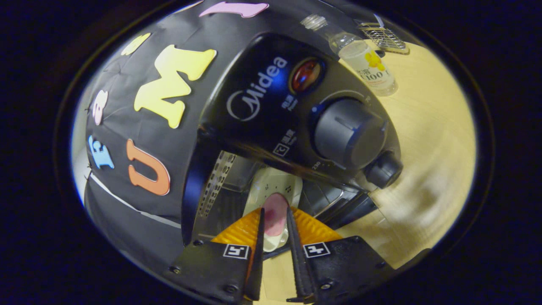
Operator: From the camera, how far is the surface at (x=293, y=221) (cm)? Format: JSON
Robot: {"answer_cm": 10.2}
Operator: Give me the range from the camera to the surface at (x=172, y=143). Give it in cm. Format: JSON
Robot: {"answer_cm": 44.9}
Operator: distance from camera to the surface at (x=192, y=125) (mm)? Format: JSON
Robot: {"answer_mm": 430}
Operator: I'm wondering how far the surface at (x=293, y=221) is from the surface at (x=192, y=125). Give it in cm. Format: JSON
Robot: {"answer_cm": 49.1}
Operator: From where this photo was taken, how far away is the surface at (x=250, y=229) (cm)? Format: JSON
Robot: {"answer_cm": 9.3}
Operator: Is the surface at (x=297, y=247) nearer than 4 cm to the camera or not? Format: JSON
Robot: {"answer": false}
